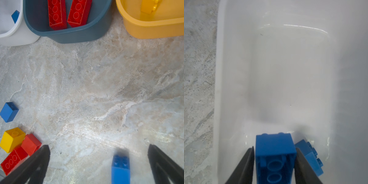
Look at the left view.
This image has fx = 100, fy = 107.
Prompt: What is the separation between the fingertips and the blurred loose blue brick located at (x=120, y=168) (mm)?
Response: approx. 116 millimetres

